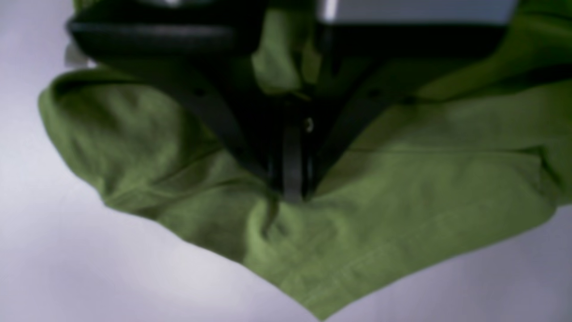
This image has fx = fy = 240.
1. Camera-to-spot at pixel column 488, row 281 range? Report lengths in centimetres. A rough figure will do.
12
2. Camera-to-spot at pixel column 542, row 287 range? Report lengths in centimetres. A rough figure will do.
12
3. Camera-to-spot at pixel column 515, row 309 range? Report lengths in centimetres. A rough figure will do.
12
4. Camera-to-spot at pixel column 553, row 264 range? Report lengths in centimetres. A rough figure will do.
12
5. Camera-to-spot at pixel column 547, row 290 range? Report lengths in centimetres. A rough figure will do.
12
